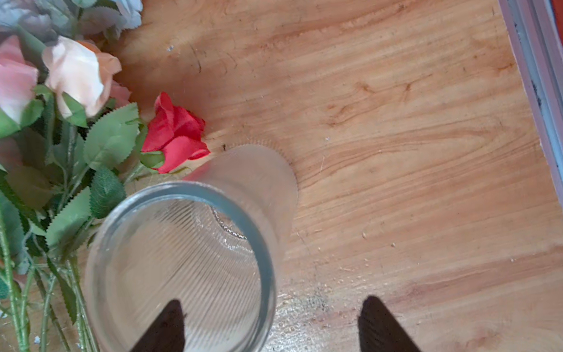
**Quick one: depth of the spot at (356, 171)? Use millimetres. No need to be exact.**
In camera coordinates, the spot at (356, 171) has a depth of 307 mm.

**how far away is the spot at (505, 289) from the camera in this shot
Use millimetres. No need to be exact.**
From the viewpoint of this photo, the spot at (505, 289) is 313 mm away.

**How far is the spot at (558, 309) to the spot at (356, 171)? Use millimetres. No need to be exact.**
The 3D distance between the spot at (558, 309) and the spot at (356, 171) comes to 215 mm.

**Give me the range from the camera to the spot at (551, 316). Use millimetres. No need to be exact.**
The spot at (551, 316) lies at roughly 314 mm from the camera.

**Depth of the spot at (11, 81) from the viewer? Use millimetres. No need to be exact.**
The spot at (11, 81) sits 211 mm from the camera.

